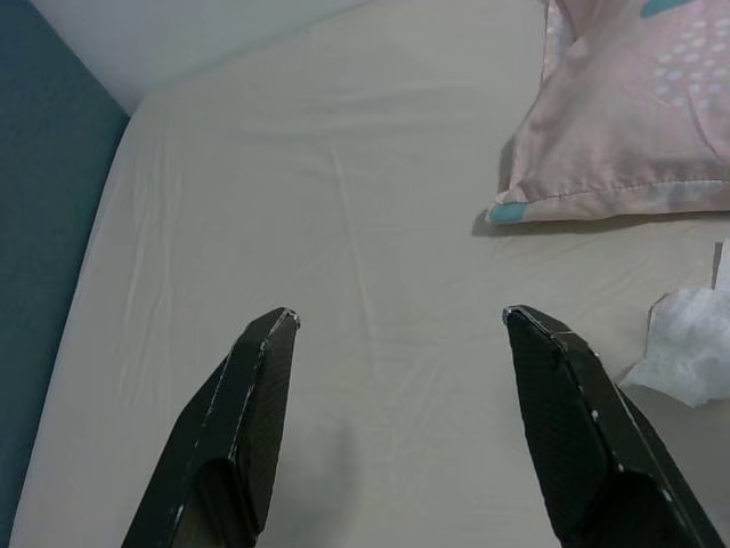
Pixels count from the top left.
### What depth would a depth sensor at the camera report for the tissue? If it isn't there, say 'none'.
12.2 in.

